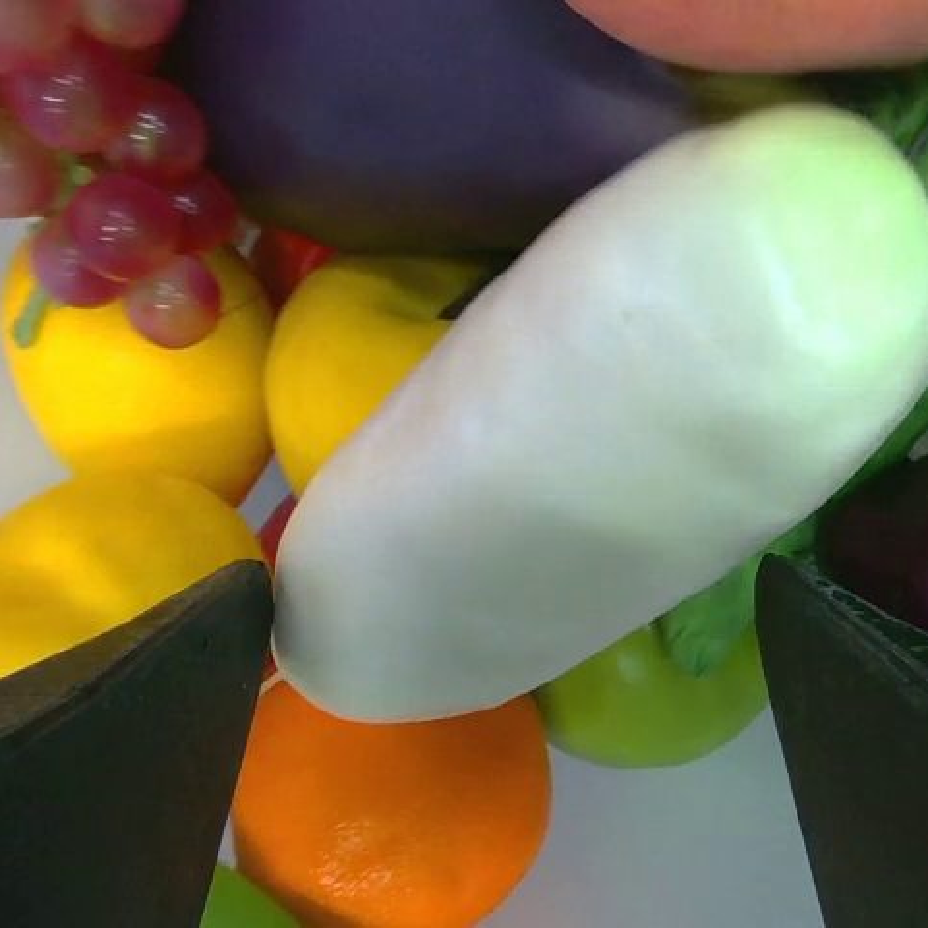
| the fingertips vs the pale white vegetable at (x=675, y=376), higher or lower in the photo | lower |
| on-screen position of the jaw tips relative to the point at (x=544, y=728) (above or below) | above |
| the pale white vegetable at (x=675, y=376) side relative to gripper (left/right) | right |
